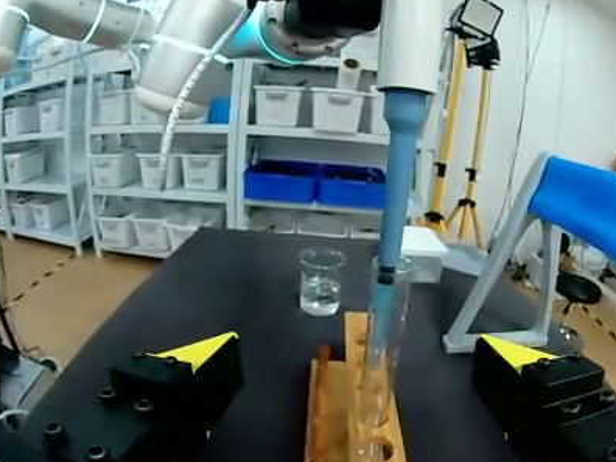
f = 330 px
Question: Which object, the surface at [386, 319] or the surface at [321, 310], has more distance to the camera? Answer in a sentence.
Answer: The surface at [321, 310] is more distant.

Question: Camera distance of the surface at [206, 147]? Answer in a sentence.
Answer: It's about 231cm away.

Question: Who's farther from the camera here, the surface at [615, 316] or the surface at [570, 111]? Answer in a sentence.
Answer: The surface at [570, 111] lies farther out.

